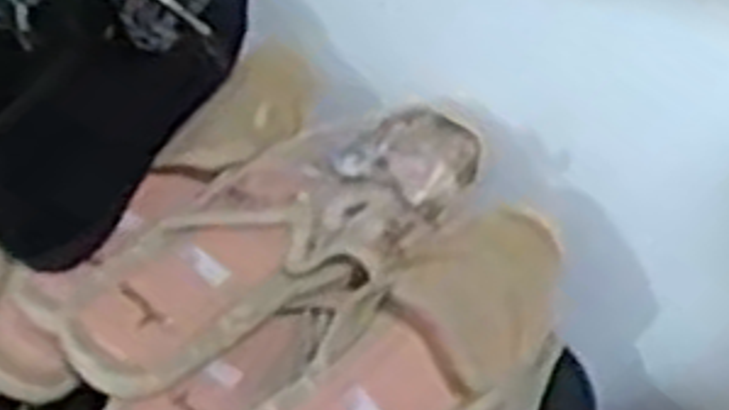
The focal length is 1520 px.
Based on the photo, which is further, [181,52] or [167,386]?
[181,52]

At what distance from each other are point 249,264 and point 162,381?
0.249 ft

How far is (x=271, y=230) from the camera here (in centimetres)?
73.8

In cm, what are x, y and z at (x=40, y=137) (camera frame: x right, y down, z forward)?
(-16.7, -3.4, 77.9)

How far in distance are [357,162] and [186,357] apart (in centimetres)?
14.7

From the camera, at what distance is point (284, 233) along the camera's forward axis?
2.416 feet

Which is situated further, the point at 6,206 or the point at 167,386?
the point at 6,206

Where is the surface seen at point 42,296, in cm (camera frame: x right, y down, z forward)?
(-14.9, 4.2, 70.0)

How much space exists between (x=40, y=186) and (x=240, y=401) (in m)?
0.163

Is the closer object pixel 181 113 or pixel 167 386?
pixel 167 386

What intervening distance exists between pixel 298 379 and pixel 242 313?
0.135ft

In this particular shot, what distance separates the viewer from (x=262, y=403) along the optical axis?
0.683m

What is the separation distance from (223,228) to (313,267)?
49mm

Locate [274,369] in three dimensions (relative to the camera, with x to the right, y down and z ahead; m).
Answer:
(-0.042, 0.077, 0.717)

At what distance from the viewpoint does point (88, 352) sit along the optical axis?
659mm

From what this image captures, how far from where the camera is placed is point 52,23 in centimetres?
81.4

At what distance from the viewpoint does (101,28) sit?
0.786 m

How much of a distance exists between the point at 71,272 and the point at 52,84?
0.131m

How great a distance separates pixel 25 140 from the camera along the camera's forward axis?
0.781 metres

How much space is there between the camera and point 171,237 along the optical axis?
733 millimetres

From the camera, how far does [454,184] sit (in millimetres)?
788
